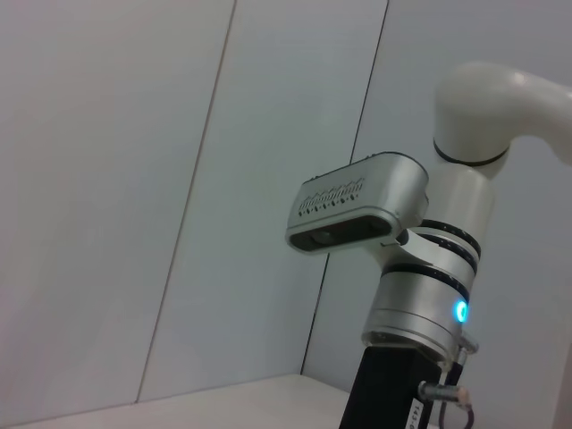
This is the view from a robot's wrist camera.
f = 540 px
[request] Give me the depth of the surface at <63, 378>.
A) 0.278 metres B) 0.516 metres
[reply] B)
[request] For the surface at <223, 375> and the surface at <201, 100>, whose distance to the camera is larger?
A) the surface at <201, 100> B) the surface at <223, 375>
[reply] B)
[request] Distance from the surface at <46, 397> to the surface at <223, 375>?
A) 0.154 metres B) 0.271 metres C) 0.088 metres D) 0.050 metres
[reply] B)
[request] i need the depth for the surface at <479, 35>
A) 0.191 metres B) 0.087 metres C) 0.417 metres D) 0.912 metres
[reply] D)
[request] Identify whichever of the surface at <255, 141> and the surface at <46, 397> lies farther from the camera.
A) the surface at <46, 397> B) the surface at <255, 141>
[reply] B)
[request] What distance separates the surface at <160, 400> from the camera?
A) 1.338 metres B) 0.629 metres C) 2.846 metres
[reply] B)
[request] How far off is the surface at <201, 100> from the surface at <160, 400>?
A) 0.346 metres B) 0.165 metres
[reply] A)
